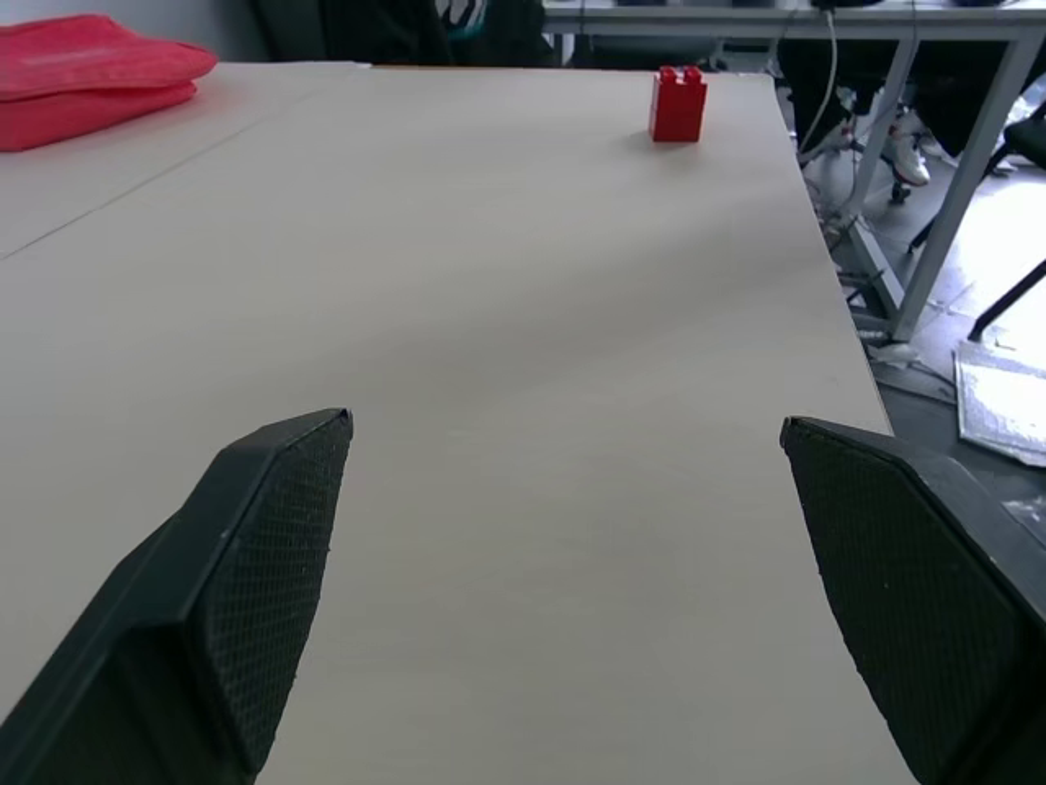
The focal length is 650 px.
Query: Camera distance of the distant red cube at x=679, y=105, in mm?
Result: 450 mm
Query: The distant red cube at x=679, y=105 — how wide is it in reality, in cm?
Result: 3.6 cm
